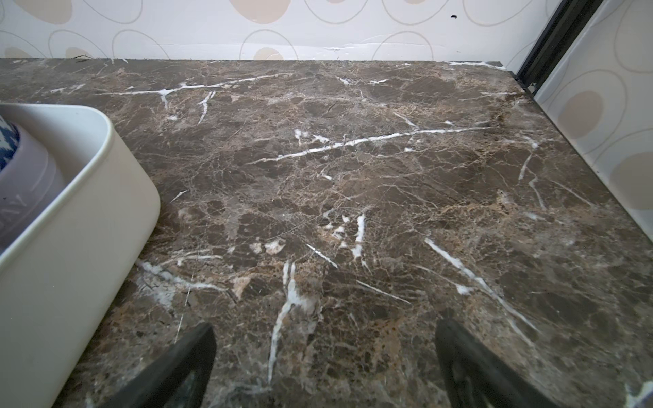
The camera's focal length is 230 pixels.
Input: you're the gripper. is the bin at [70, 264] less than 32 centimetres from your fingertips?
Output: Yep
